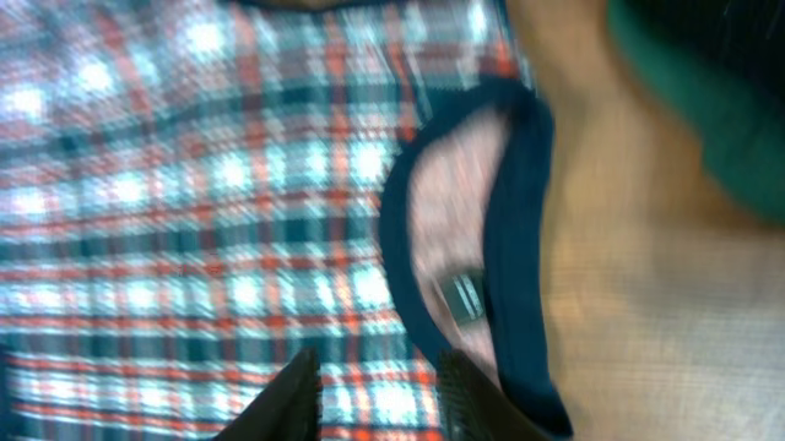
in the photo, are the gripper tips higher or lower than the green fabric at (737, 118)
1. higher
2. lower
2

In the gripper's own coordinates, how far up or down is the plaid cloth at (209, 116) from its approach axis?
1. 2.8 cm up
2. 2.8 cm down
1

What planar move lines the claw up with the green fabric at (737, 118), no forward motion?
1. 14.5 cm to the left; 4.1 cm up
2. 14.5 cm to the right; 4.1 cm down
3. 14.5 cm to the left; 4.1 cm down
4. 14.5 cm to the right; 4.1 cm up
4

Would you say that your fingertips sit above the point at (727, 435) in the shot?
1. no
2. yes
2

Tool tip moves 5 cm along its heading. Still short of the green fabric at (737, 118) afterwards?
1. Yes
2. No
1

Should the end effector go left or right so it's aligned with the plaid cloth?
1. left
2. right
1

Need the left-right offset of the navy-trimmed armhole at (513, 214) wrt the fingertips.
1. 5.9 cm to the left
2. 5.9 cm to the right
2

